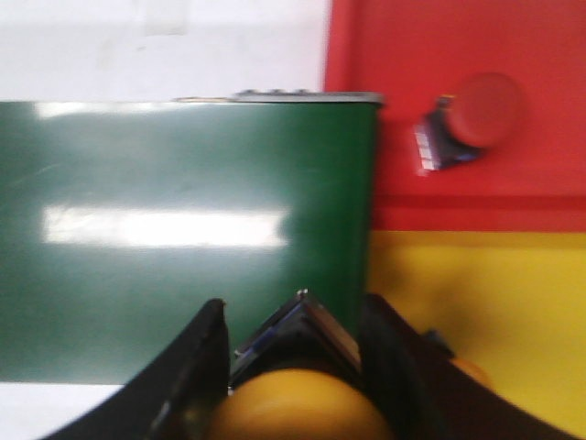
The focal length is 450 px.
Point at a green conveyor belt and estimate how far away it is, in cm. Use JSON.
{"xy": [183, 229], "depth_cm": 23.9}
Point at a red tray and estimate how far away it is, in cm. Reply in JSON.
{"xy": [412, 110], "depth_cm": 30.5}
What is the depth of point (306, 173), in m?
0.237
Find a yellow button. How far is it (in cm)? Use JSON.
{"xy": [297, 403], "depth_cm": 8.1}
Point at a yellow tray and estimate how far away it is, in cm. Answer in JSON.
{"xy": [476, 302], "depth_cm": 29.9}
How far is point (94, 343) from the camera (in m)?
0.239
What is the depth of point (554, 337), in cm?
29.5
